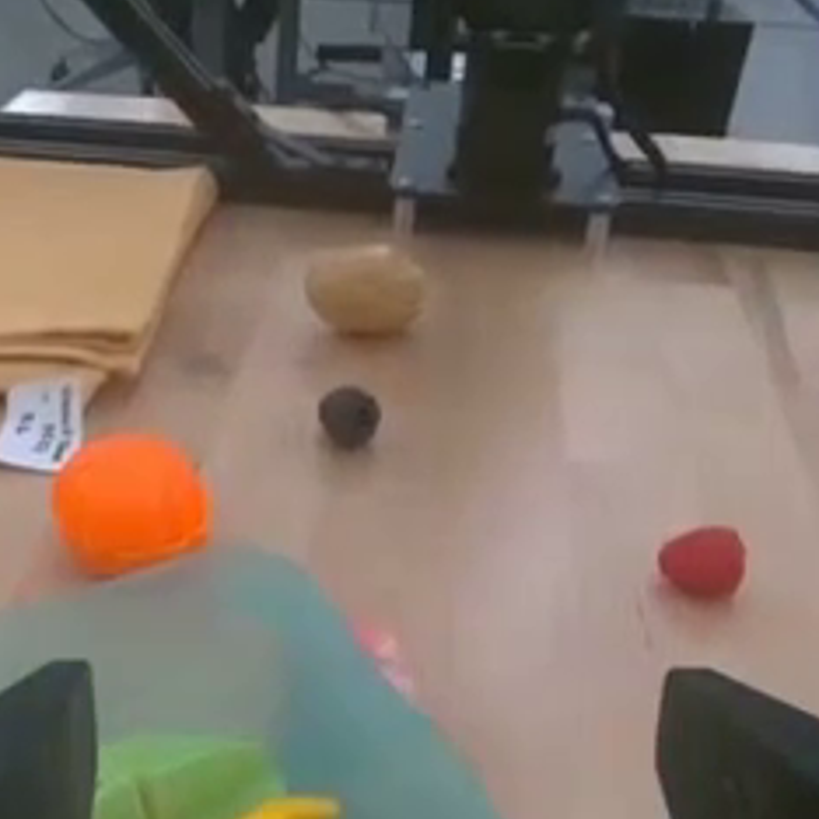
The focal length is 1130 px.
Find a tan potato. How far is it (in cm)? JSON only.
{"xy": [369, 281], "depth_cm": 50.8}
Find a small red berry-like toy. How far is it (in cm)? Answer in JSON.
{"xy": [701, 558], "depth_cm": 37.5}
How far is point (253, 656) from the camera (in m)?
0.302
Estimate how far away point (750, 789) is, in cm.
8.6
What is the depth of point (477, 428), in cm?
46.5
